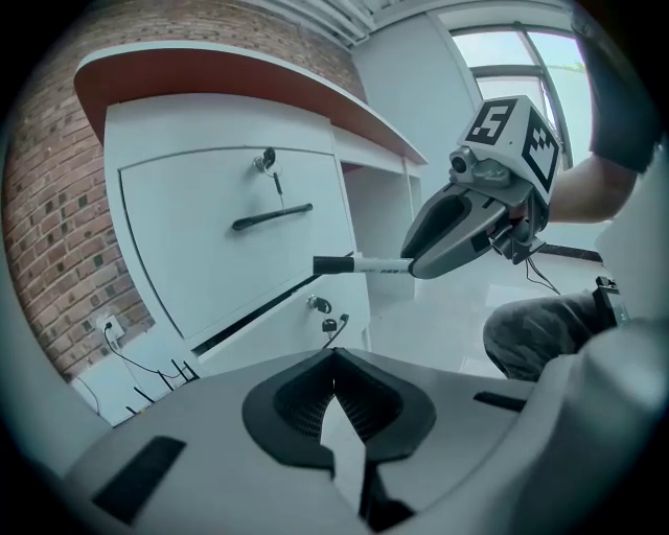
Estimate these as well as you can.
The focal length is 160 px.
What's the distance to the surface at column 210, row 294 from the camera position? 14.2 cm
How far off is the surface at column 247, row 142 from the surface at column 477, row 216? 25.8 cm
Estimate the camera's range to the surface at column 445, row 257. 12.2 cm
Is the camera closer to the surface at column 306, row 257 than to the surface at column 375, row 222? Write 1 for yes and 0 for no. 1
